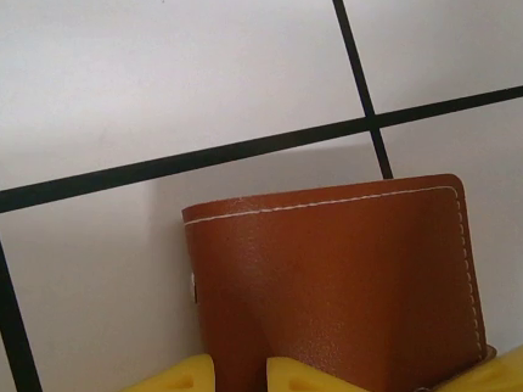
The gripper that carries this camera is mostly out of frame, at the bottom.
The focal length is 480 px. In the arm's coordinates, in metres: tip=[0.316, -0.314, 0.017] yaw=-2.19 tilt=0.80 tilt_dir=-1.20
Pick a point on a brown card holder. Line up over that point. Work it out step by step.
Brown card holder: at (348, 280)
Spot straight below the gripper: (243, 382)
Gap right in the picture: about 0.021 m
Gap up in the picture: about 0.020 m
Picture right, in the arm's axes = (cos(yaw), sin(yaw)) = (cos(-2.19), sin(-2.19)) = (-0.580, -0.814)
Picture up, in the arm's axes = (-sin(yaw), cos(yaw)) = (0.814, -0.580)
Move = gap right * picture right + gap up * picture up = 0.021 * (-0.580, -0.814) + 0.020 * (0.814, -0.580) = (0.004, -0.029) m
Target = tip + move = (0.316, -0.314) + (0.004, -0.029) = (0.320, -0.343) m
Distance to move = sqrt(0.004^2 + (-0.029)^2) = 0.029 m
Already lined up (within 0.02 m)? 0.029 >= 0.02, so no
